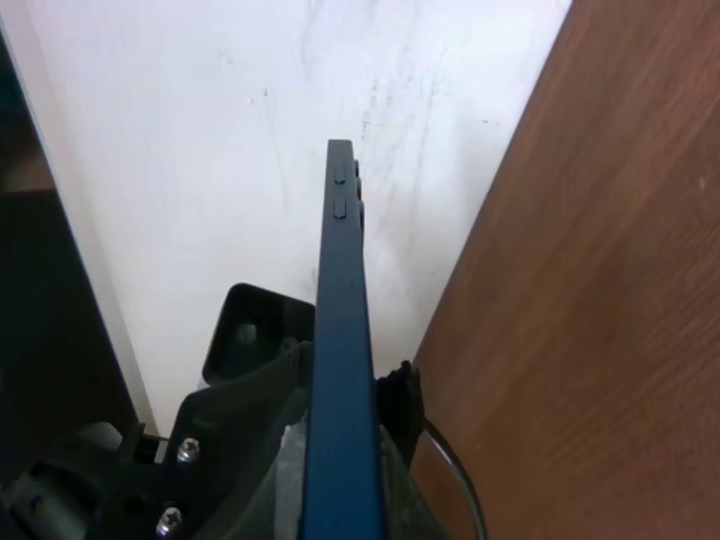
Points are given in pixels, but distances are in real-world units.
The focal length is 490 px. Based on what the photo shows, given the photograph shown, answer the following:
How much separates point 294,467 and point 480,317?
0.50 metres

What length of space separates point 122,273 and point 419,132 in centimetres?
30.3

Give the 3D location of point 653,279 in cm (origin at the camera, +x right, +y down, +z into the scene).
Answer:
(20.1, 0.7, 33.5)

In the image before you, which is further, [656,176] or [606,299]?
[606,299]

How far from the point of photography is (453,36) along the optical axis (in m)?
0.37

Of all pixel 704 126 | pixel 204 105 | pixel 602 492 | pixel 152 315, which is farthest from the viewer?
pixel 152 315

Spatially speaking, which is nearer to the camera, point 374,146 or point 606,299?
point 606,299

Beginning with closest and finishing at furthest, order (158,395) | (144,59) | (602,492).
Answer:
(144,59)
(602,492)
(158,395)

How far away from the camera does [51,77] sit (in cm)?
31.2

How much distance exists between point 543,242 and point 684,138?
0.494 ft

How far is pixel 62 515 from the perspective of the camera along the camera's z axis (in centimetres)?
20.6

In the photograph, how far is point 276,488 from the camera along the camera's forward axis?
0.07 meters

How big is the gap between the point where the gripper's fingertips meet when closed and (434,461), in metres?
0.66

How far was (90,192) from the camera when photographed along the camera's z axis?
1.251 feet

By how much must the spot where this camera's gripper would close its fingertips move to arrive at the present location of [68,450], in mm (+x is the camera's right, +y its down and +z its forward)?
(-131, 48, 123)

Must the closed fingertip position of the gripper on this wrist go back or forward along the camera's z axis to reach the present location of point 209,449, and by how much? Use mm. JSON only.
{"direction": "forward", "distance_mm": 55}

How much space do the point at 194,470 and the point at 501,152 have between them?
0.41m

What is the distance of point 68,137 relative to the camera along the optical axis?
34.4cm

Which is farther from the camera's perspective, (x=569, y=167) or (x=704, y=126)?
(x=569, y=167)

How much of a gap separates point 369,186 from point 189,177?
0.526ft

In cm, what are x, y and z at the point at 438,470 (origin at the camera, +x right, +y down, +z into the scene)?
(11.0, 28.0, 68.3)

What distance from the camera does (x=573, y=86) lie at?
38.7 cm

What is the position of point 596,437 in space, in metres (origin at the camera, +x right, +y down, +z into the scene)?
(0.192, 0.136, 0.398)

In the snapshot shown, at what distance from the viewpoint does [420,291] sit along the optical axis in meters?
0.61

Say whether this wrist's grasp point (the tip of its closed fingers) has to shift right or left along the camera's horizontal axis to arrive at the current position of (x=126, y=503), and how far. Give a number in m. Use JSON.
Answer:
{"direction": "left", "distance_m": 0.073}

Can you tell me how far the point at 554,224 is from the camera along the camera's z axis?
16.68 inches

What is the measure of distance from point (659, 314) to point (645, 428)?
0.09 metres
